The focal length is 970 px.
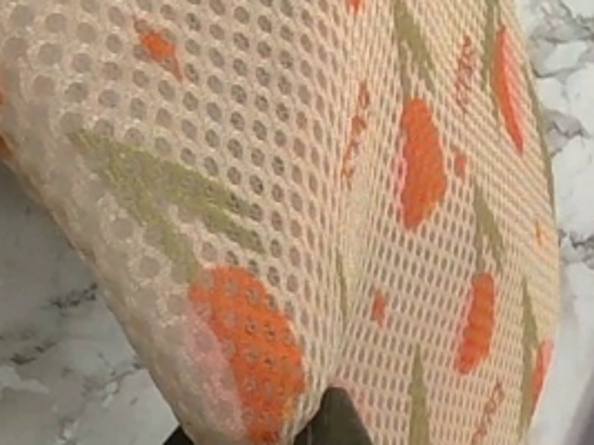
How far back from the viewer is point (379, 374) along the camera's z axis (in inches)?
6.51

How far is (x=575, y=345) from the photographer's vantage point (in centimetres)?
48.2

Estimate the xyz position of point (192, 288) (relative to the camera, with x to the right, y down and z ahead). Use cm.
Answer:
(-1.1, 0.7, 10.5)

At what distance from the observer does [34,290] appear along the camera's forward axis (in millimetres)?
259

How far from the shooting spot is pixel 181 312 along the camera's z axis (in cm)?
10.4

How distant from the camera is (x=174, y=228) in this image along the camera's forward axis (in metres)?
0.105

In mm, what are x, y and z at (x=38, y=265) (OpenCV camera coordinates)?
(-69, 12, 258)

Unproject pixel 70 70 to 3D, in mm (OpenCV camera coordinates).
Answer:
(-23, -16, 100)

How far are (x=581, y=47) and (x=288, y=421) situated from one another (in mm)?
338

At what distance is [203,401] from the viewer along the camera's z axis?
0.347ft

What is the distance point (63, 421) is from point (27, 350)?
2.7 cm

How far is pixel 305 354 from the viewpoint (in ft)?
0.380

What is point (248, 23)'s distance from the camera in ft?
0.386

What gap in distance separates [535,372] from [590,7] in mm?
230

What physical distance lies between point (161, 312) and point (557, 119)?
1.113 feet

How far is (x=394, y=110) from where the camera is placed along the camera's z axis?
0.529 ft

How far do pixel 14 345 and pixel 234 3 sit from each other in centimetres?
16.9
